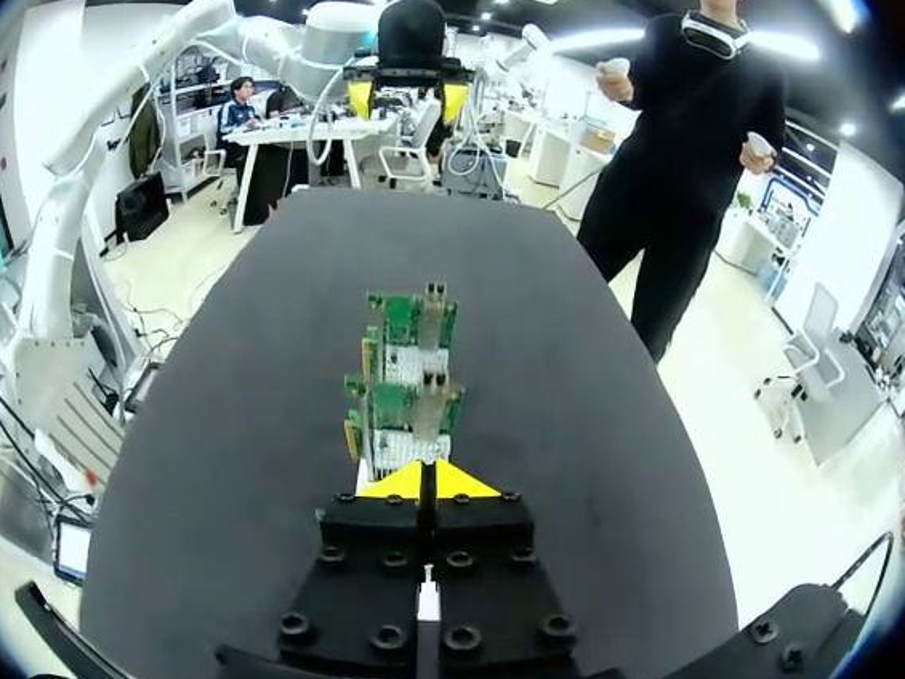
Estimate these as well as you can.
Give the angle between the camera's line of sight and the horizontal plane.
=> About 44 degrees
